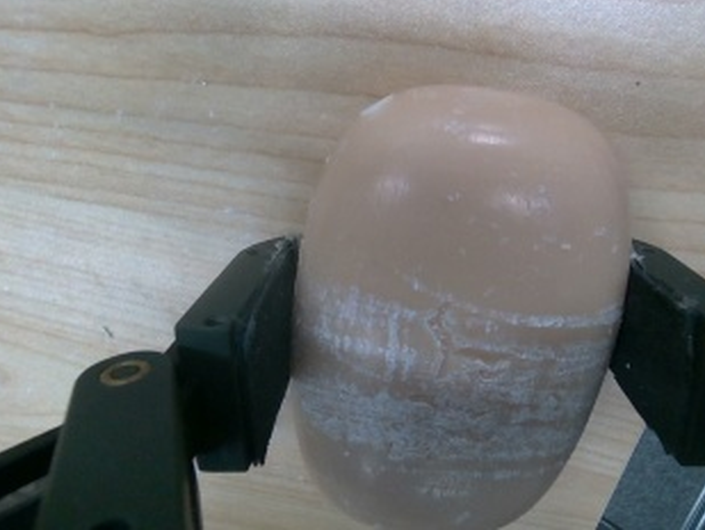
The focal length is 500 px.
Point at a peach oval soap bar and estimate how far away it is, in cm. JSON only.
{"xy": [468, 243], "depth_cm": 7.0}
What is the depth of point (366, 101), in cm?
9.2
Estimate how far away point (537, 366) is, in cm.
7.5
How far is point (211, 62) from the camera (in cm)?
9.0
